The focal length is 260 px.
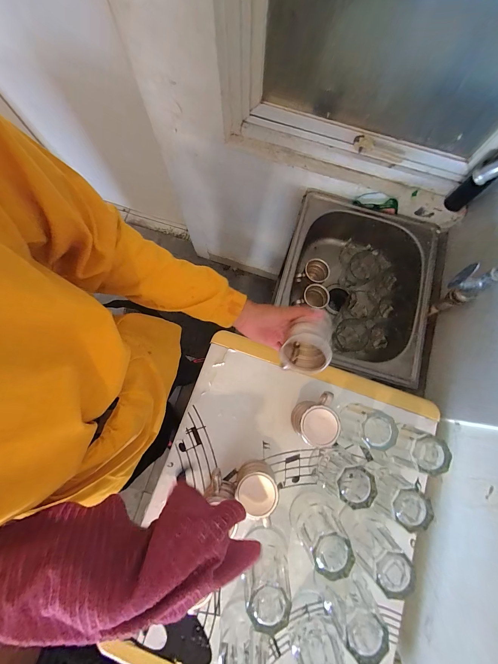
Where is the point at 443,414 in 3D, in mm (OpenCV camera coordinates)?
(419, 177, 571)

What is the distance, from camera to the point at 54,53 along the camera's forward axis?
69.2 cm

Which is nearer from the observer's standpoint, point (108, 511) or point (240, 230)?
point (108, 511)

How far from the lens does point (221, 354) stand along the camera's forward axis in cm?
59.1

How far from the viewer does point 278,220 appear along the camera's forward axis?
100.1 centimetres

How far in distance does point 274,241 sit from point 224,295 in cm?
78.1

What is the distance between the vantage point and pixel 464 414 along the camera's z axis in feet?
1.753

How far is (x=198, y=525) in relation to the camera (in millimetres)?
295

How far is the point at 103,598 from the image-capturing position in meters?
0.235

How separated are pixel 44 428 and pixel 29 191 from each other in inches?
8.40

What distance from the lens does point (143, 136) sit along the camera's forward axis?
2.715 ft

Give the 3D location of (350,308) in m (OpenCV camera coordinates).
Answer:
(0.304, -0.071, 0.795)

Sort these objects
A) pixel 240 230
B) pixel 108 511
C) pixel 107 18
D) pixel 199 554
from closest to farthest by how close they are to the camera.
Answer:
1. pixel 199 554
2. pixel 108 511
3. pixel 107 18
4. pixel 240 230

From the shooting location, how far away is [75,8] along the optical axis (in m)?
0.583

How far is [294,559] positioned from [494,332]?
1.942 ft

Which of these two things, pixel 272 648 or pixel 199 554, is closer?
pixel 199 554

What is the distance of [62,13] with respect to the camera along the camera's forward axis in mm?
602

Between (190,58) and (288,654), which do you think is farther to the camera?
(190,58)

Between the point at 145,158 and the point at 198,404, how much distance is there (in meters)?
0.864

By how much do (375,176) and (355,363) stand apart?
0.515 meters

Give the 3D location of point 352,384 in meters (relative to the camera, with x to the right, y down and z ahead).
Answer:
(0.222, 0.112, 0.569)

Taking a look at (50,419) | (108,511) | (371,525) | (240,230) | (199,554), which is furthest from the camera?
(240,230)

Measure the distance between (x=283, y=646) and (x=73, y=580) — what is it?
47.0 centimetres
